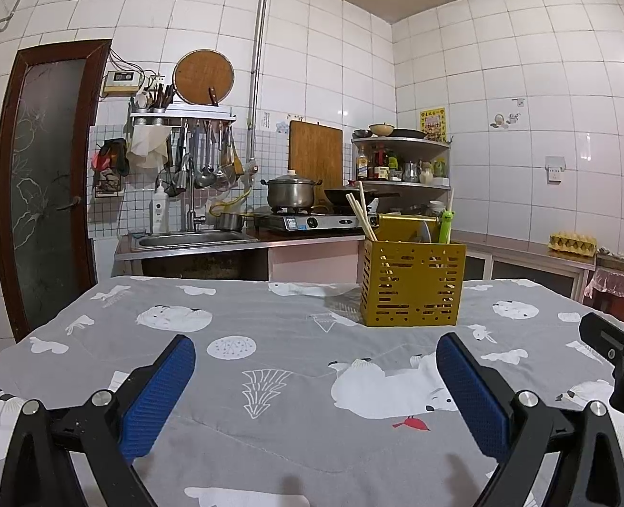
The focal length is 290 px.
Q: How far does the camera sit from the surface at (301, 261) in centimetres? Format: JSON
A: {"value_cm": 136}
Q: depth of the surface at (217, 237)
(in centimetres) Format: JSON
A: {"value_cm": 131}
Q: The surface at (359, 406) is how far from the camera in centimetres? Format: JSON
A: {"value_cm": 24}
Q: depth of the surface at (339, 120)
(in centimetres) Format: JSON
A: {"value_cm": 201}
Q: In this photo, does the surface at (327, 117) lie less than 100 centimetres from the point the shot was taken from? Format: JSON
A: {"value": false}
